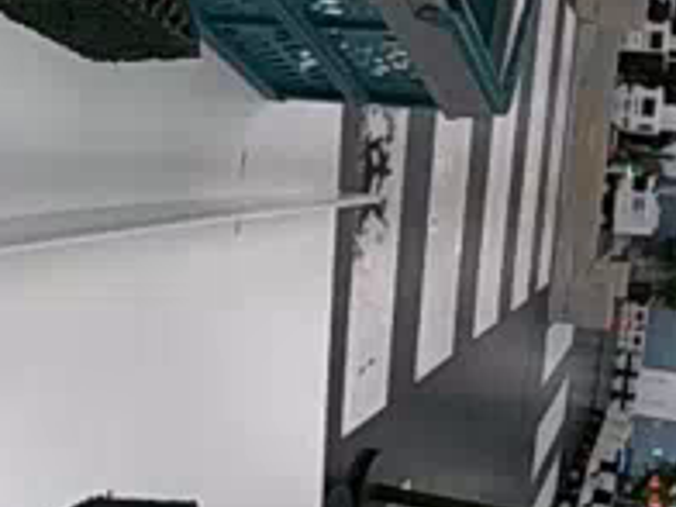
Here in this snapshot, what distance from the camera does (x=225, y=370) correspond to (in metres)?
0.50

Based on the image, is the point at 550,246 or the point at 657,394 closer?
the point at 550,246

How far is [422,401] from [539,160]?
8.210 ft

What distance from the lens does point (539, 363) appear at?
630.7 cm

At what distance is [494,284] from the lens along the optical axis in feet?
14.44

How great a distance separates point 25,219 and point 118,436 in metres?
0.13

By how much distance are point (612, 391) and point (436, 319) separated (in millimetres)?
10698

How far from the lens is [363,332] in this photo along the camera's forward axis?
2659 millimetres

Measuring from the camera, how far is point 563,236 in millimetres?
6512

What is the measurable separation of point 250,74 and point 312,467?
1.077 feet

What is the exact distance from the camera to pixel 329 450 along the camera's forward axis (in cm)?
251.1

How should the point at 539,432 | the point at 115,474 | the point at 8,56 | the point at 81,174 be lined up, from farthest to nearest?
the point at 539,432 → the point at 115,474 → the point at 81,174 → the point at 8,56

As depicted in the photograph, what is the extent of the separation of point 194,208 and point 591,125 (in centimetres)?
691.7

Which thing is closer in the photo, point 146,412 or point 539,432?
point 146,412

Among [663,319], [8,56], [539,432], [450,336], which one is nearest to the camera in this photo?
[8,56]

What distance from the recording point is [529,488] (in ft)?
21.66

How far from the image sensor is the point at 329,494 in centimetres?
249.8

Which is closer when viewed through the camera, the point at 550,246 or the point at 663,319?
the point at 550,246

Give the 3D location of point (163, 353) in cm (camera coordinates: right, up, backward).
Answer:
(-9.4, -5.6, -44.0)

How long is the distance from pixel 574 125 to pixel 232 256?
6.46 m

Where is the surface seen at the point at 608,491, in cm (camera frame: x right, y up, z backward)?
(343.2, -304.6, -898.8)

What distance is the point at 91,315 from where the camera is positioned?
38.7cm

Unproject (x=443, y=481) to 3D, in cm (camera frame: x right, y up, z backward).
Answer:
(56.3, -121.3, -390.8)
